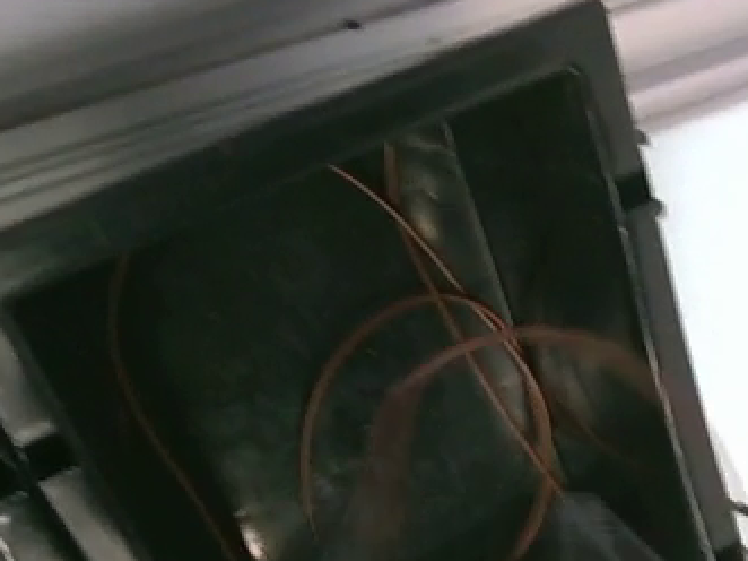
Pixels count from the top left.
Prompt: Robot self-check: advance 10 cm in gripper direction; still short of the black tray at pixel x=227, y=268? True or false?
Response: False

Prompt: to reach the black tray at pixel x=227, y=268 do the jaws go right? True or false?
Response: False

